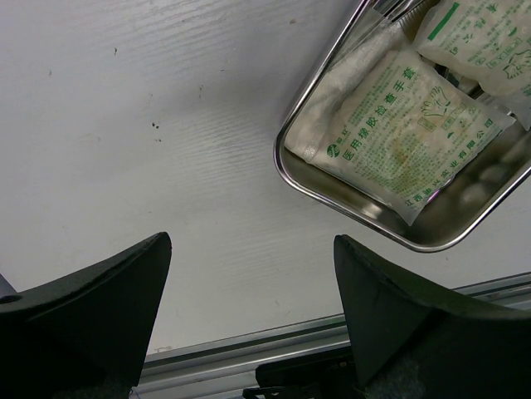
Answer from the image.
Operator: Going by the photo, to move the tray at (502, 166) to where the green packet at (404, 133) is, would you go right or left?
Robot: left
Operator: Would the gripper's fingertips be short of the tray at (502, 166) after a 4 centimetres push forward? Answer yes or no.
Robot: Yes.
